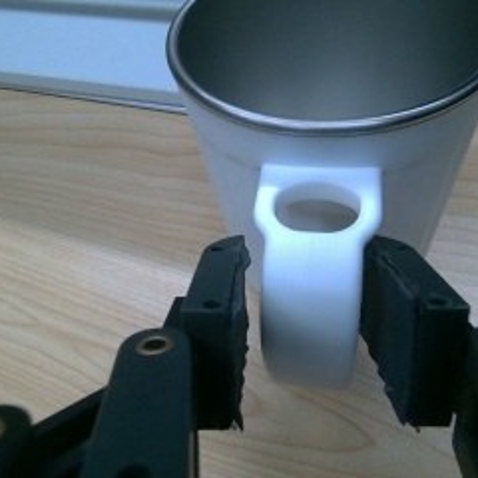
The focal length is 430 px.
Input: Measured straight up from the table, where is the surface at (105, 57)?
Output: 15 millimeters
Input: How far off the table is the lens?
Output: 163 millimeters
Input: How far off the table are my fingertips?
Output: 67 millimeters
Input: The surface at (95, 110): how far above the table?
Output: 0 millimeters
